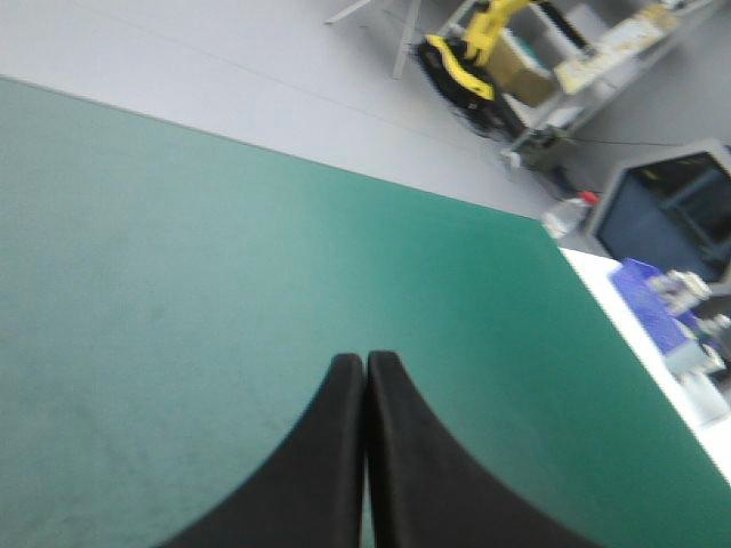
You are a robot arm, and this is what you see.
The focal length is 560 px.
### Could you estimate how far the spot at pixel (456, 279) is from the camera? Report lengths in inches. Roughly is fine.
26

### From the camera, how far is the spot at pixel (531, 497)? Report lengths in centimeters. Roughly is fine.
48

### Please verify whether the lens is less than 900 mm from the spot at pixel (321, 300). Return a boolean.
true

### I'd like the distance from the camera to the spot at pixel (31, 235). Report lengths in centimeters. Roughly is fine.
34

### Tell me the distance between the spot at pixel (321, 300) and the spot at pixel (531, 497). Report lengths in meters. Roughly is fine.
0.24

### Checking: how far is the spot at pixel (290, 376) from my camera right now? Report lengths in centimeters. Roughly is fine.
40

